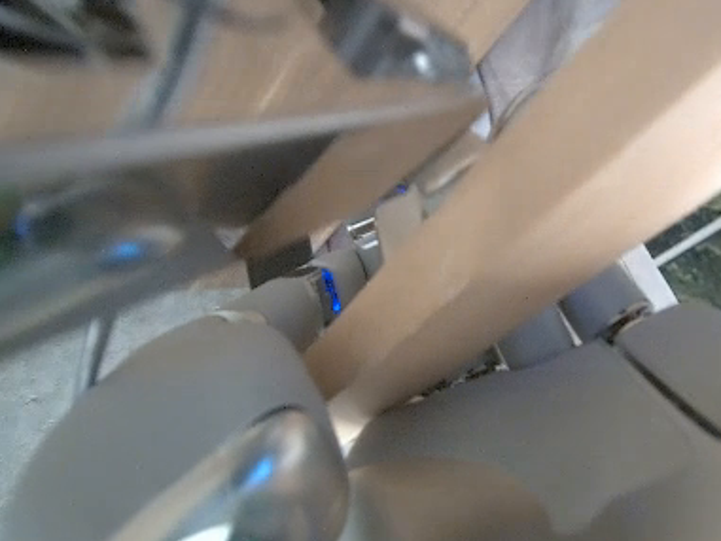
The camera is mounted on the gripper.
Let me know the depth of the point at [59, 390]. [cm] 68.2 cm
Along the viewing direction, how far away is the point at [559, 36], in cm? 39.3 cm
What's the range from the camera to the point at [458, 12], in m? 0.402 m
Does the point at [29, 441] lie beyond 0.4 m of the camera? yes
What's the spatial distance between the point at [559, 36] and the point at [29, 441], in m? 0.804 m
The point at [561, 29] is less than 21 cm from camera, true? no
